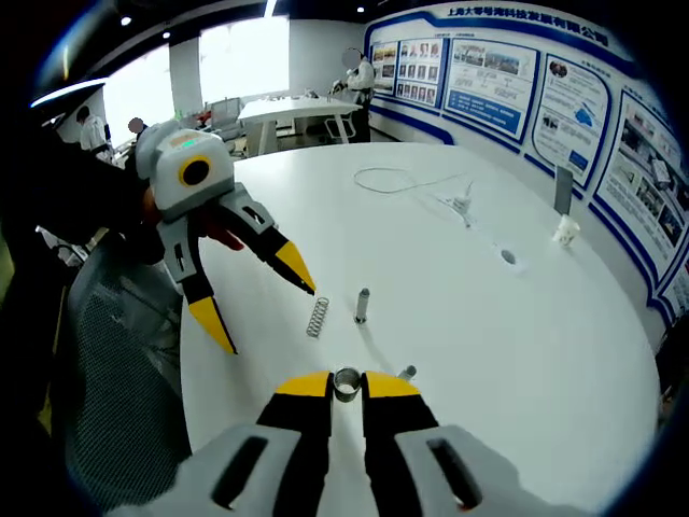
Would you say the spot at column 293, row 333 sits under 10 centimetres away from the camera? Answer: No
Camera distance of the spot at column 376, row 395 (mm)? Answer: Around 80 millimetres
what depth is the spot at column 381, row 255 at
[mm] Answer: Around 367 millimetres
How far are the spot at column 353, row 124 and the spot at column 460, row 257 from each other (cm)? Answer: Around 236.2 centimetres
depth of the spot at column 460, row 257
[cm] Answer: Around 37.4 centimetres
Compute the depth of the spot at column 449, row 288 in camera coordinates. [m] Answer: Around 0.326 metres
